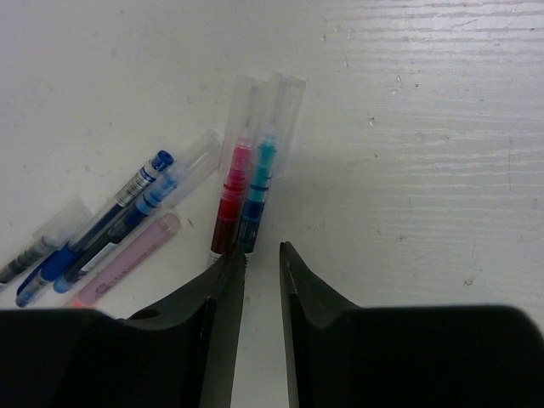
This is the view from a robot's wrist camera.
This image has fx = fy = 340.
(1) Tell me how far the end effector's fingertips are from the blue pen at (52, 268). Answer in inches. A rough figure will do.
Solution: ~5 in.
